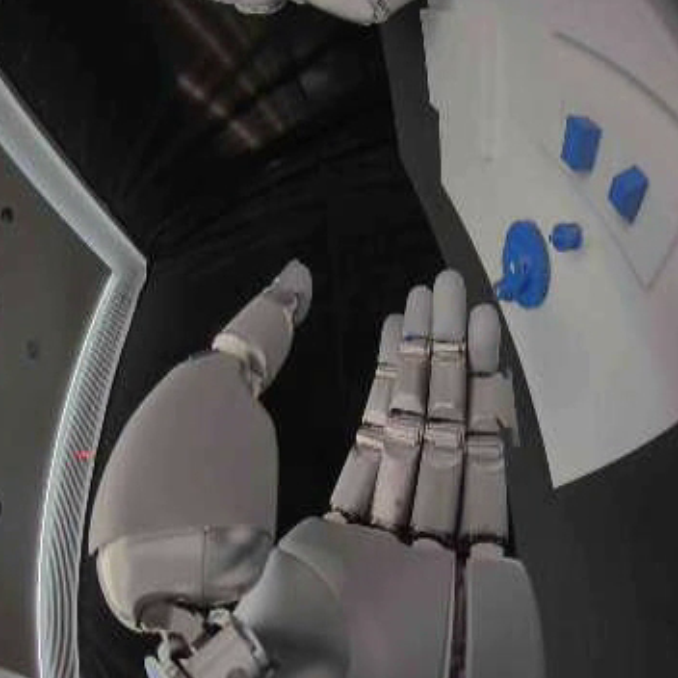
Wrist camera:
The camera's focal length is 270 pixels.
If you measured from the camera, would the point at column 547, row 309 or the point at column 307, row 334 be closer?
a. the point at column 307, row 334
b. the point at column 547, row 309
b. the point at column 547, row 309

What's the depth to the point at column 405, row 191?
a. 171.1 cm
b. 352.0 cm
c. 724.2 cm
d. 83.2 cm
d. 83.2 cm

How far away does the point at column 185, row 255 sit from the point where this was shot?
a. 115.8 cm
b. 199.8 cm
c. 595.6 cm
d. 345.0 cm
a. 115.8 cm

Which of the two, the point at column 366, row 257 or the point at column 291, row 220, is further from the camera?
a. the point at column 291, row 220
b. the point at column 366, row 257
a. the point at column 291, row 220

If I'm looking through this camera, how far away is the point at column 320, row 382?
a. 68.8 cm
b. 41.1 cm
a. 68.8 cm

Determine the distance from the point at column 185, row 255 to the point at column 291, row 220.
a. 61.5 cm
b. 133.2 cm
a. 61.5 cm

